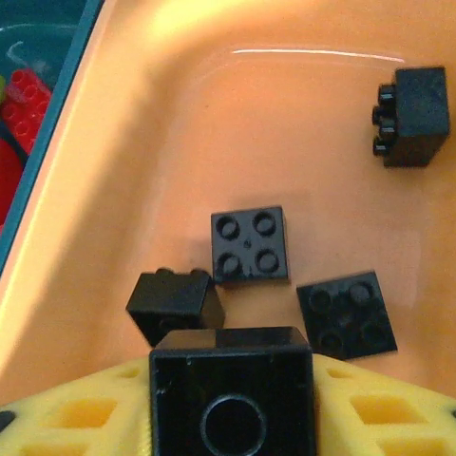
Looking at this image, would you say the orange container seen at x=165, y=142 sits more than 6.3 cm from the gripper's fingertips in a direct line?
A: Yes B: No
A
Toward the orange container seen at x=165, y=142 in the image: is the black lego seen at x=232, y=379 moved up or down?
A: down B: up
B
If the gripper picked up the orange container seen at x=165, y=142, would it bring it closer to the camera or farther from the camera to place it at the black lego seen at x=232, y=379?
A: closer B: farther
A
